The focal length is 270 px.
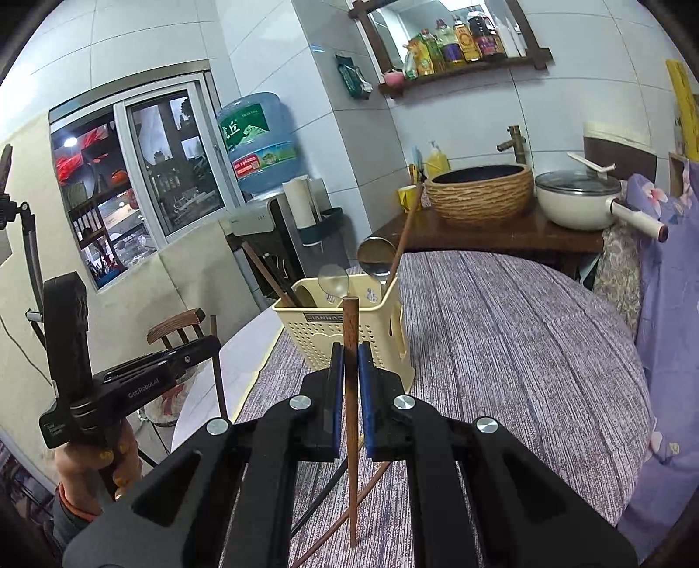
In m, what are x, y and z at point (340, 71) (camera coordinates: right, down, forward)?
(-0.036, -0.805, 0.799)

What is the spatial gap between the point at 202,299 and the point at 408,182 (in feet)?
3.439

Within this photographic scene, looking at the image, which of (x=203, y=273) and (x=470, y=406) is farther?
(x=203, y=273)

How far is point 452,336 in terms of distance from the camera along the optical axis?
0.391m

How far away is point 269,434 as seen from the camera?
0.061 metres

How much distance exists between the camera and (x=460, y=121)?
0.909m

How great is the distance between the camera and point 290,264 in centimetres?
94.5

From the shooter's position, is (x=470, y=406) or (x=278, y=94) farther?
(x=278, y=94)

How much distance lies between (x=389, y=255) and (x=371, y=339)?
0.291 ft

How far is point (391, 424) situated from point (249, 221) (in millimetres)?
986

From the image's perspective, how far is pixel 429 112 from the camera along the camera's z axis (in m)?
0.963

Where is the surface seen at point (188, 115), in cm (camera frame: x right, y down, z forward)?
(-73.8, -75.9, 88.5)

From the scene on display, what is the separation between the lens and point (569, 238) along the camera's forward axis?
1.690ft

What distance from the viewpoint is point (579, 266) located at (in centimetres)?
55.3

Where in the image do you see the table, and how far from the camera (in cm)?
(503, 349), 33.0 cm

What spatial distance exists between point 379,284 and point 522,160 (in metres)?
0.889

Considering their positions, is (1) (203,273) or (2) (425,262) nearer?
(2) (425,262)

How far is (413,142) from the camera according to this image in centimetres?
108.6
